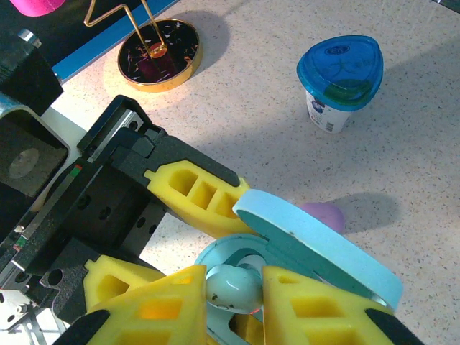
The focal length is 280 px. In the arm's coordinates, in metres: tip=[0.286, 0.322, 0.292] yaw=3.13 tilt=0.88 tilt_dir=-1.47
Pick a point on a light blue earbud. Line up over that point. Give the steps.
Light blue earbud: at (233, 286)
Where the gripper would land: (235, 279)
Offset right in the picture ≈ 0.000 m
Offset up in the picture ≈ -0.003 m
Picture right, in the arm's axes = (cos(yaw), sin(yaw)) = (cos(3.13), sin(3.13)) = (-1.000, 0.012)
Picture up, in the arm's axes = (-sin(yaw), cos(yaw)) = (-0.012, -1.000)
Move = offset right × picture right + offset up × picture up = 0.000 × (-1.000, 0.012) + (-0.003) × (-0.012, -1.000) = (0.000, 0.003) m
New position = tip + move = (0.286, 0.322) + (0.000, 0.003) = (0.286, 0.325) m
Distance to move = √(0.000² + 0.003²) = 0.003 m
Lined up already (within 0.02 m)? 0.003 < 0.02, so yes
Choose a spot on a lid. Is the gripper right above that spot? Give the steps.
Lid: at (316, 248)
Where the gripper would land: (235, 279)
Offset right in the picture ≈ 0.025 m
Offset up in the picture ≈ 0.006 m
Picture right, in the arm's axes = (cos(yaw), sin(yaw)) = (cos(3.13), sin(3.13)) = (-1.000, 0.012)
Picture up, in the arm's axes = (-sin(yaw), cos(yaw)) = (-0.012, -1.000)
Move = offset right × picture right + offset up × picture up = 0.025 × (-1.000, 0.012) + 0.006 × (-0.012, -1.000) = (-0.025, -0.006) m
New position = tip + move = (0.286, 0.322) + (-0.025, -0.006) = (0.261, 0.316) m
Distance to move = √((-0.025)² + (-0.006)²) = 0.026 m
Lined up (within 0.02 m)? 0.026 ≥ 0.02, so no
